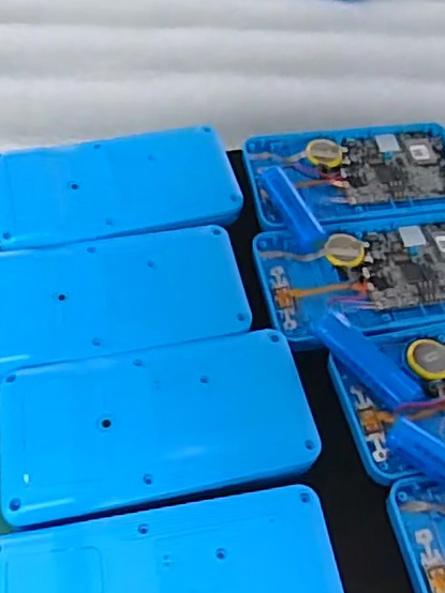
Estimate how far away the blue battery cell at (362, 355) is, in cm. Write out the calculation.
Edge pixels: (316, 318), (411, 404)
Physical span ≈ 5.5 cm
Span in the image = √((411 - 316)² + (404 - 318)²) = 128 px
Focal length ≈ 660 px
Depth = focal length · physical span / span in the image = 660 · 5.5 / 128 = 28.4 cm
